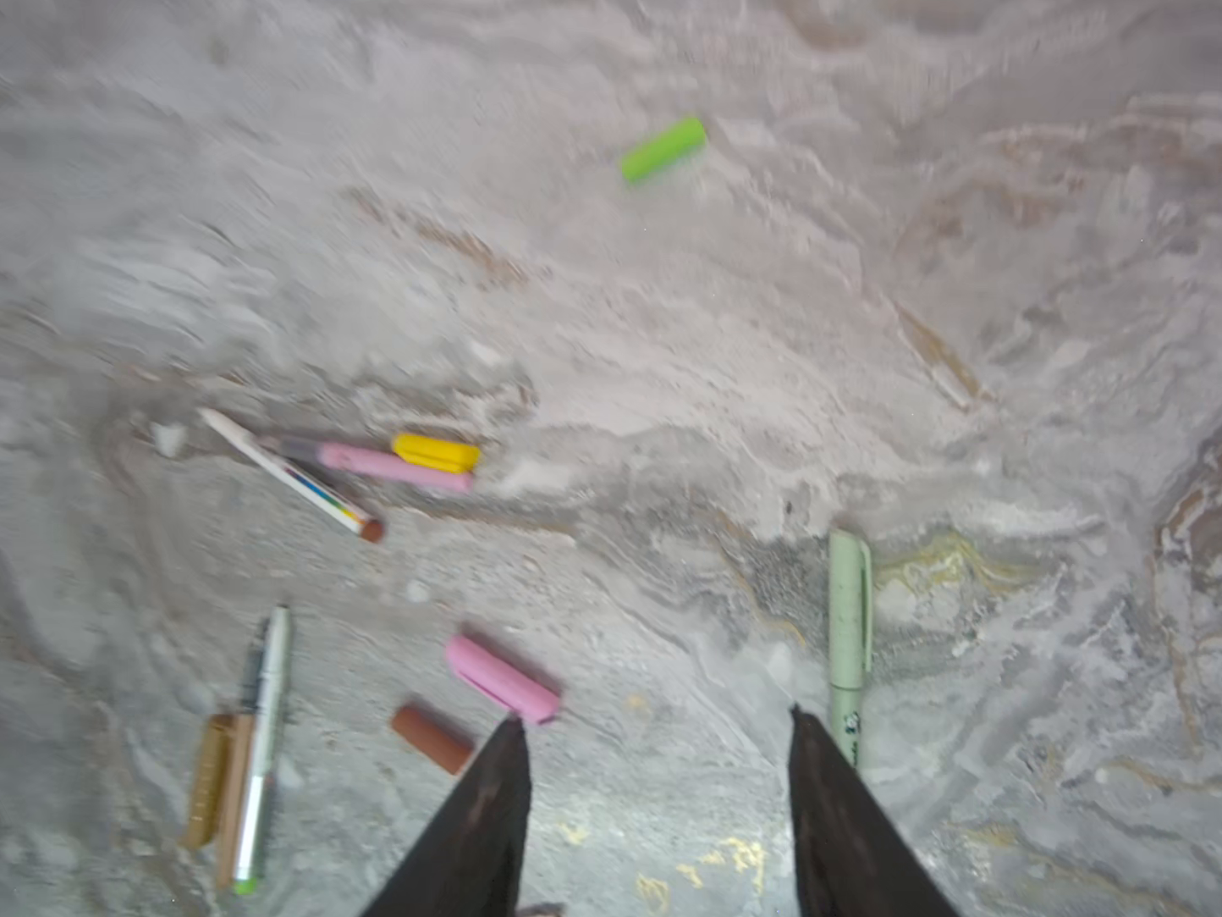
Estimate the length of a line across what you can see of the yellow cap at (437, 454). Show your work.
True span ≈ 4.4 cm
Endpoints: (392, 445), (477, 462)
Apparent span = √((477 - 392)² + (462 - 445)²) = 87 px
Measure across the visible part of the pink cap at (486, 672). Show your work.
True span ≈ 5.9 cm
Endpoints: (446, 647), (553, 716)
Apparent span = √((553 - 446)² + (716 - 647)²) = 127 px
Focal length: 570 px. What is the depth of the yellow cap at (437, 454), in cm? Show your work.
Depth = focal length × true span / apparent span = 570 × 4.4 / 87 = 28.8 cm
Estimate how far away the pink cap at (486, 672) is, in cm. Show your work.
Depth = focal length × true span / apparent span = 570 × 5.9 / 127 = 26.5 cm
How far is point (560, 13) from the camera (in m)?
0.294
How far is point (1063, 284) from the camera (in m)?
0.235
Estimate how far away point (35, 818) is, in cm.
32.1
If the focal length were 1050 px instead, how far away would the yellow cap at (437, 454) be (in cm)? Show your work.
Depth = focal length × true span / apparent span = 1050 × 4.4 / 87 = 53.1 cm
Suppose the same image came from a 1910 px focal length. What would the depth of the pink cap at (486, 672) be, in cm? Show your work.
Depth = focal length × true span / apparent span = 1910 × 5.9 / 127 = 88.7 cm
